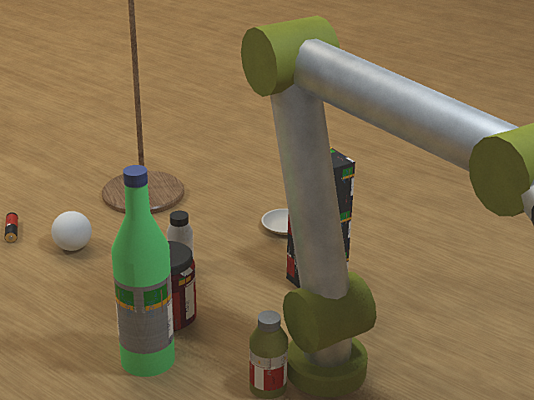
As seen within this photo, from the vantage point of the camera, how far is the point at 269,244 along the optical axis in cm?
152.4

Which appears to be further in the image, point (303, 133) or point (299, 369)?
point (299, 369)

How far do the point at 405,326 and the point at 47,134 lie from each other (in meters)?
0.949

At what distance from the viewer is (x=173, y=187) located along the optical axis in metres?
1.669

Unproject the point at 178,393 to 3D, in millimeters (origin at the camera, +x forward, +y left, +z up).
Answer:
(1191, 120, -261)

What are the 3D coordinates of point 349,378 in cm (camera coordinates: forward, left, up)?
(117.7, -10.9, -23.8)

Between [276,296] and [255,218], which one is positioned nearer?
[276,296]

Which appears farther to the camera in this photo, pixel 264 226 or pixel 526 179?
pixel 264 226

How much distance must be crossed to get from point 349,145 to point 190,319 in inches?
27.33

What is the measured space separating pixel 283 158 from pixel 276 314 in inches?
8.07

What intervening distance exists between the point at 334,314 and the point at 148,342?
25.6 centimetres

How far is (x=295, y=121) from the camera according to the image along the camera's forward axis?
1.092 meters

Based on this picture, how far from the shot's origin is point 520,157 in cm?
87.3

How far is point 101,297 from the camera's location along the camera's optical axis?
1.383 meters

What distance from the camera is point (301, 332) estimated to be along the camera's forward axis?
116.6 cm

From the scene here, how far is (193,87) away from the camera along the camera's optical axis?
7.049 feet

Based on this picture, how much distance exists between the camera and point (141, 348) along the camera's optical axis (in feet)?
3.925
